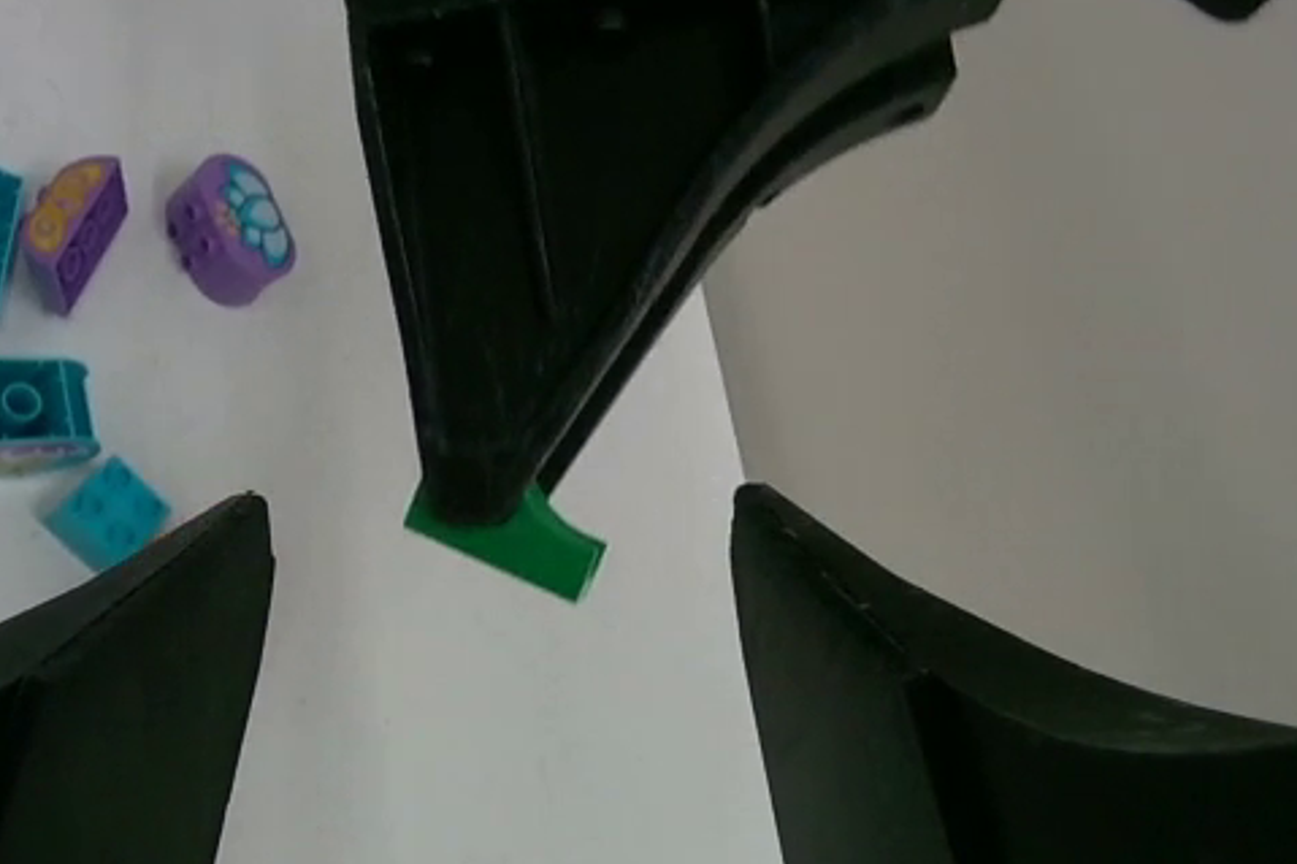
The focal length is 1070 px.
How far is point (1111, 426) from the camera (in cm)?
61.2
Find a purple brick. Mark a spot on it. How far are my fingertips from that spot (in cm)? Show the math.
Where the fingertips would meet: at (501, 517), depth ≈ 14.9 cm
Purple brick: at (74, 223), depth ≈ 41.0 cm
Forward = object depth - fingertip depth = 41.0 - 14.9 = 26.1 cm
Right of the fingertips ≈ -17.4 cm
Down from the fingertips ≈ -7.9 cm
Distance = √(forward² + right² + down²) = √(26.1² + (-17.4)² + (-7.9)²) = 32.3 cm
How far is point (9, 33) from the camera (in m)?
0.46
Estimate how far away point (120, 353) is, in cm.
44.4
